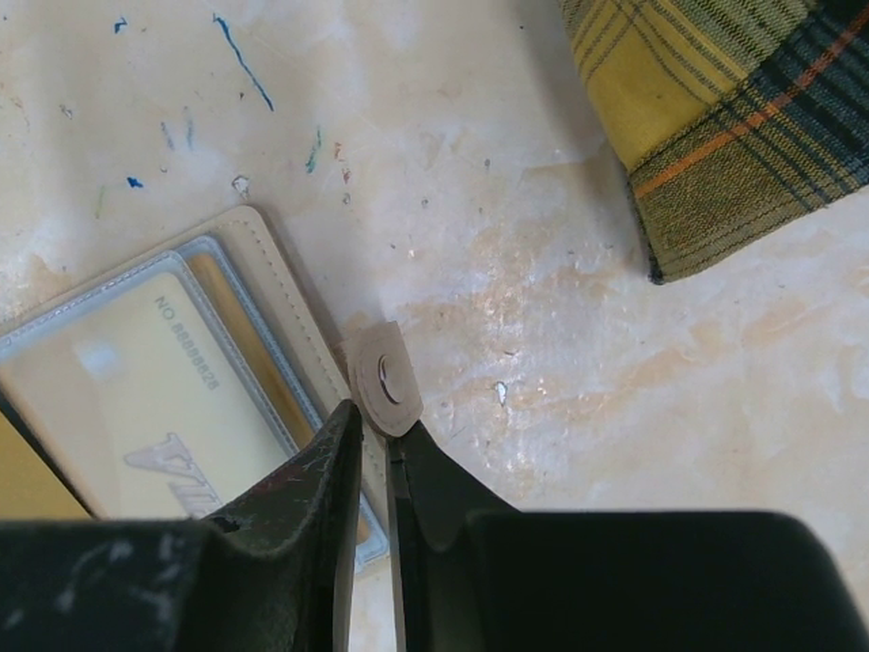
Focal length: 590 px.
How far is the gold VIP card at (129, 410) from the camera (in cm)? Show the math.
True size ≈ 5.4 cm
Edge pixels: (54, 457), (235, 347)
Size in the image = √((235 − 54)² + (457 − 347)²) = 212 px
Distance = focal length × true size ÷ size in the image = 590 × 5.4 ÷ 212 = 15.0 cm
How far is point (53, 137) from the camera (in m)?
0.14
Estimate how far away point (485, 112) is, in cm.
14.3
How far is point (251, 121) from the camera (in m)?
0.14
